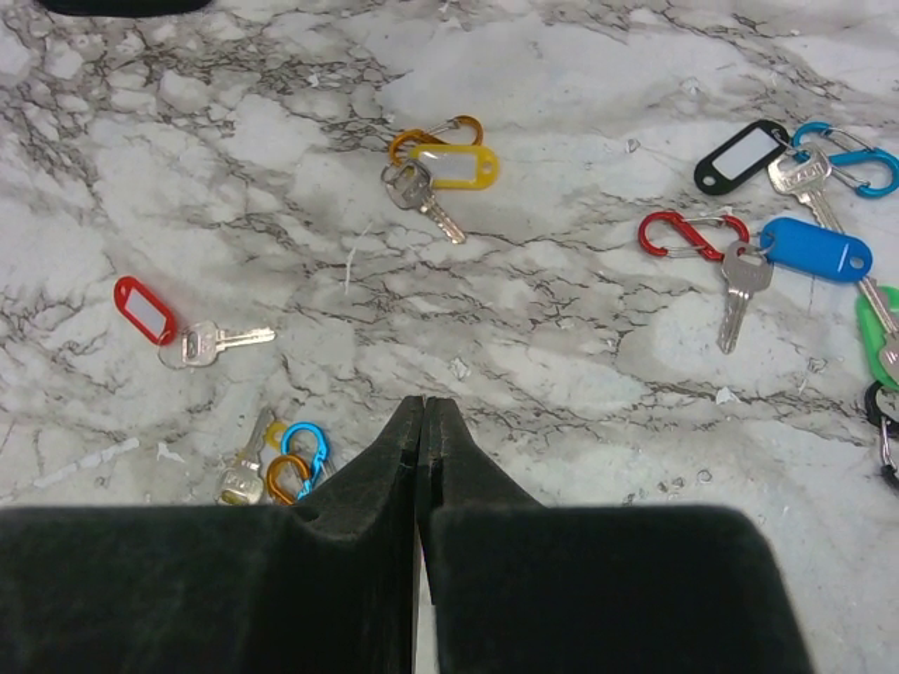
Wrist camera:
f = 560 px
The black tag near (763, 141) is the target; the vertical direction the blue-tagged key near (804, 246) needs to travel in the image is up.
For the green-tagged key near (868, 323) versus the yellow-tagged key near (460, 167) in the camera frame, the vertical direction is down.
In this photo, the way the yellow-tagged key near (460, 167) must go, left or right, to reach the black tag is right.
